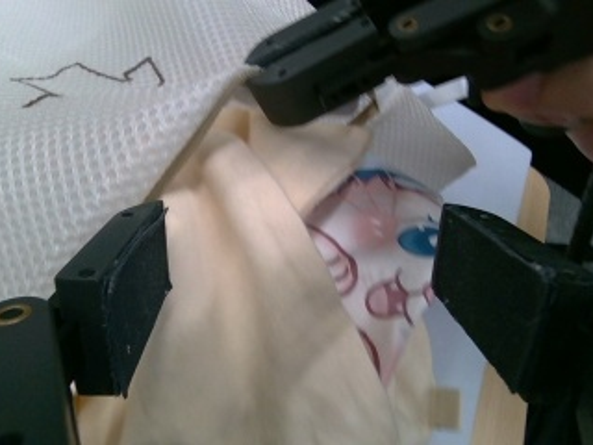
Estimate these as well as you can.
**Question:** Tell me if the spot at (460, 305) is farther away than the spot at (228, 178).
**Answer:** No.

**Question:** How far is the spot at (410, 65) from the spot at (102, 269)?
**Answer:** Around 10.3 centimetres.

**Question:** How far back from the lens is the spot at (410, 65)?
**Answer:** Around 12.2 centimetres.

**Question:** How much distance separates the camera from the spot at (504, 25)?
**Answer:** Around 11.1 centimetres.

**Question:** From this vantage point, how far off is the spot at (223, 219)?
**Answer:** Around 12.7 centimetres.

